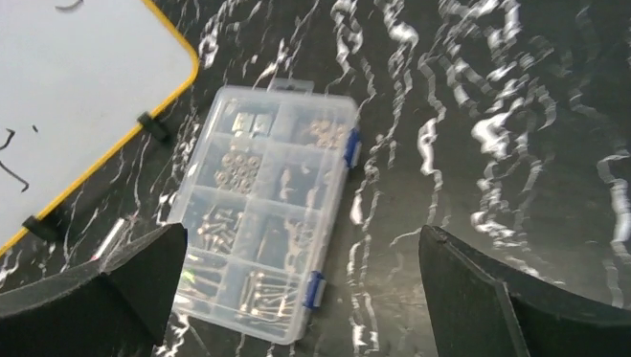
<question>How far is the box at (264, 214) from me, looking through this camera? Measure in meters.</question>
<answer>roughly 0.333 meters</answer>
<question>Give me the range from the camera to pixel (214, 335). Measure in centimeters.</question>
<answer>roughly 34.6 centimeters</answer>
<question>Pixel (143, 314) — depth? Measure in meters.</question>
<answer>roughly 0.110 meters</answer>
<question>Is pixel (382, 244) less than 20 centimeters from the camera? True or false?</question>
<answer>false</answer>
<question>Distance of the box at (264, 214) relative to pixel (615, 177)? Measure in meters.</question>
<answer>roughly 0.271 meters</answer>
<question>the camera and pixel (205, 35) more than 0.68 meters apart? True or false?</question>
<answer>false</answer>
